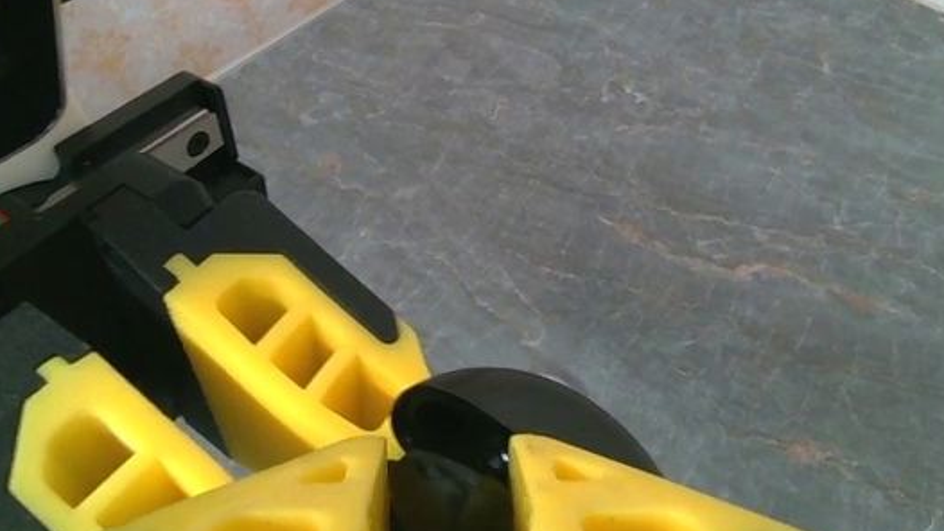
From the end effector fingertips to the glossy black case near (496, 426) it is 0.010 metres.
